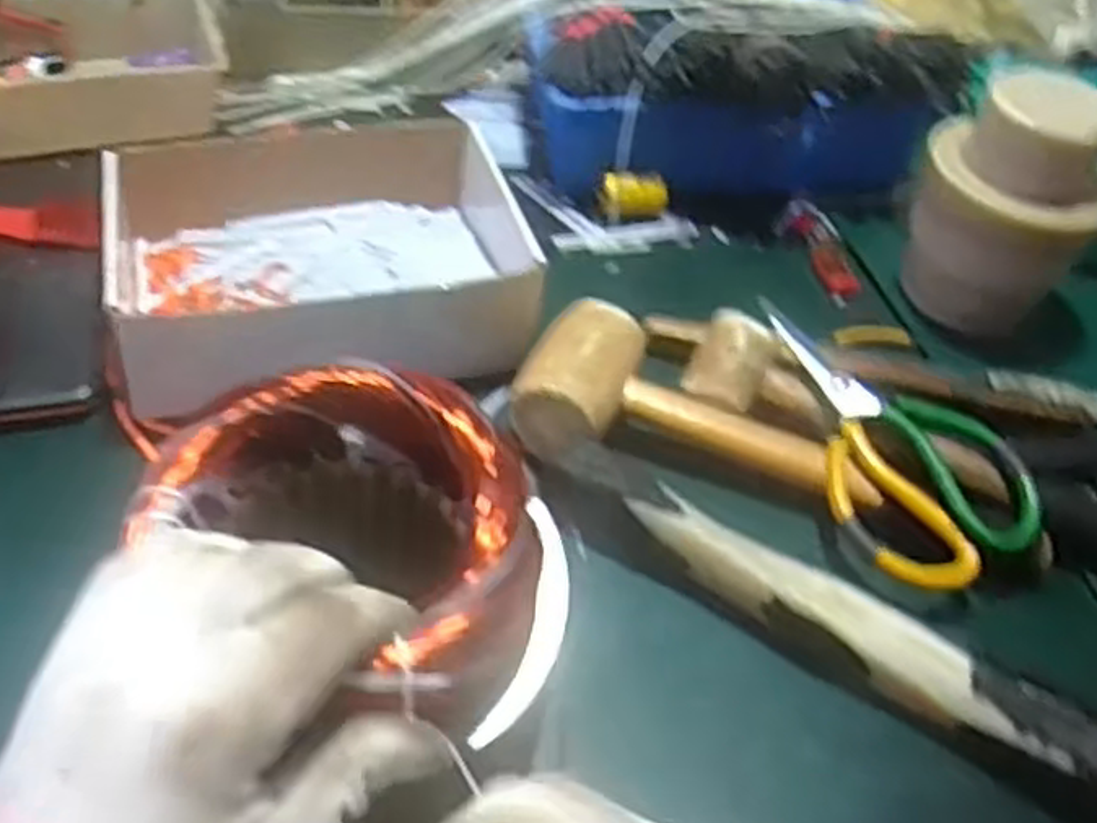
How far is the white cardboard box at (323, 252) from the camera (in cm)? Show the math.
Edge pixels: (101, 298), (540, 244)
Actual size parallel to the image plane ≈ 27.7 cm
Size in pixels = √((540 - 101)² + (298 - 244)²) = 442 px
Focal length ≈ 1070 px
Depth = focal length · actual size / size in pixels = 1070 · 27.7 / 442 = 67.1 cm
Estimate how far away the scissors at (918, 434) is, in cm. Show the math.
Edge pixels: (759, 301), (1044, 562)
Actual size parallel to the image plane ≈ 21.2 cm
Size in pixels = √((1044 - 759)² + (562 - 301)²) = 386 px
Depth = focal length · actual size / size in pixels = 1070 · 21.2 / 386 = 58.8 cm
